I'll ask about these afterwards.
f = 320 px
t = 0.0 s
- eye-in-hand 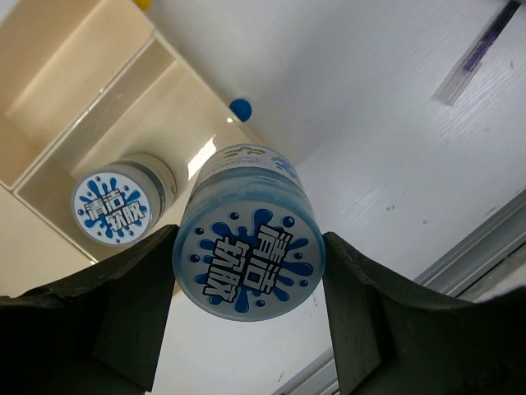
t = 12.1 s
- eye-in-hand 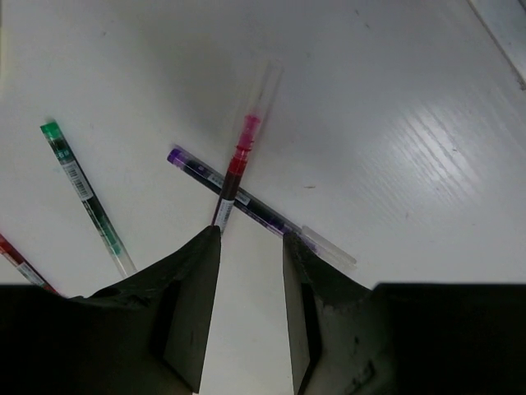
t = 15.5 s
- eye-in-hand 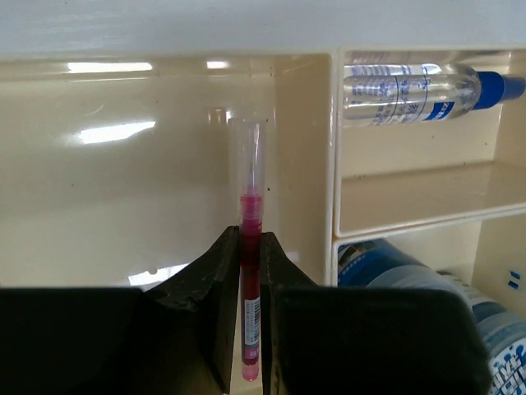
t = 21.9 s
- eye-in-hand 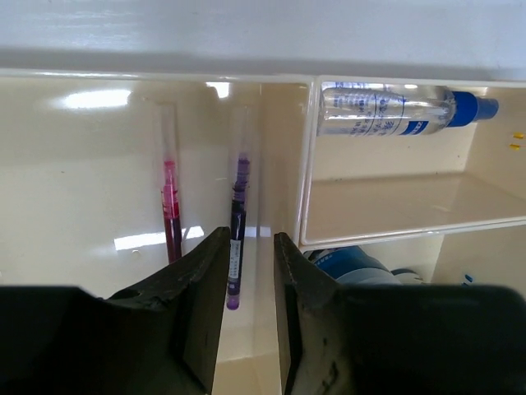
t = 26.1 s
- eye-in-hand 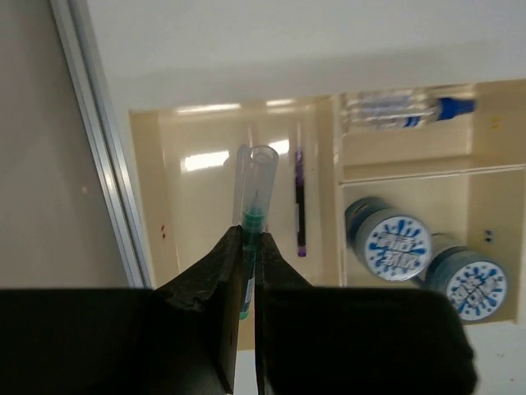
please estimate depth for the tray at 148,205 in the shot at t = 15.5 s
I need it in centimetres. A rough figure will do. 18 centimetres
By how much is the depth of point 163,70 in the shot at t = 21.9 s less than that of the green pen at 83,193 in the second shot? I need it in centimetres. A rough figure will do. 7 centimetres
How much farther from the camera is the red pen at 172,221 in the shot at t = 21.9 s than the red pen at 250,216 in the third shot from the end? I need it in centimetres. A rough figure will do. 6 centimetres
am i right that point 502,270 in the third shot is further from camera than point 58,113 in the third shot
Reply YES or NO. YES
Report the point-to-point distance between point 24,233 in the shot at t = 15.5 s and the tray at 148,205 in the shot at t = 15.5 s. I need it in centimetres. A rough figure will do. 6 centimetres
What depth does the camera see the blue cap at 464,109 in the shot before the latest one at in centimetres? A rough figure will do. 19 centimetres
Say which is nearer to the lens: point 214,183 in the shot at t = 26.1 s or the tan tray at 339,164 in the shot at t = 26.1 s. The tan tray at 339,164 in the shot at t = 26.1 s
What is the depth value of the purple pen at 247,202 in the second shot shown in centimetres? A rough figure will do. 21 centimetres
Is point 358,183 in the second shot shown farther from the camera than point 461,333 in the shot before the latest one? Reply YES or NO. YES
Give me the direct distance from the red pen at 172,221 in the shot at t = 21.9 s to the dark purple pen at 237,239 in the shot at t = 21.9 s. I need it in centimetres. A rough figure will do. 4 centimetres
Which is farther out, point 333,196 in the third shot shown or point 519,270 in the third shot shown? Point 519,270 in the third shot shown
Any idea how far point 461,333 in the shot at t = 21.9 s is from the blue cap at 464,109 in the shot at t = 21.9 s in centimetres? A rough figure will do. 20 centimetres
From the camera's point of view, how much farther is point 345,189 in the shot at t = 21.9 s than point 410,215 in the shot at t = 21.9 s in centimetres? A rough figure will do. 3 centimetres
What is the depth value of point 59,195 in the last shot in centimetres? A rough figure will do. 29 centimetres
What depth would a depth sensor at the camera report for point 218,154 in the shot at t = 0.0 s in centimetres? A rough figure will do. 17 centimetres
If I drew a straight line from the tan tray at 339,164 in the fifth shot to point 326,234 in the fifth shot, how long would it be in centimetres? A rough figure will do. 8 centimetres
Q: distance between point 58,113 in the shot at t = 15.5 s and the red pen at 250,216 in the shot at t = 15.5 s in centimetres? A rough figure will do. 11 centimetres
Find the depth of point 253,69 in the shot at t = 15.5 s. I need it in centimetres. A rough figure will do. 17 centimetres
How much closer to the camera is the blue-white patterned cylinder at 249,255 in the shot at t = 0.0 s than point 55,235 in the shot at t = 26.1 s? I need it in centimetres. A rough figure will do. 15 centimetres
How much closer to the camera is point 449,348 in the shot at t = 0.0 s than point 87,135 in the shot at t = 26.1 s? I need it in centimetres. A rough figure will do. 29 centimetres
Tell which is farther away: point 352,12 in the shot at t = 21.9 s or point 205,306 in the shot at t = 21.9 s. Point 352,12 in the shot at t = 21.9 s
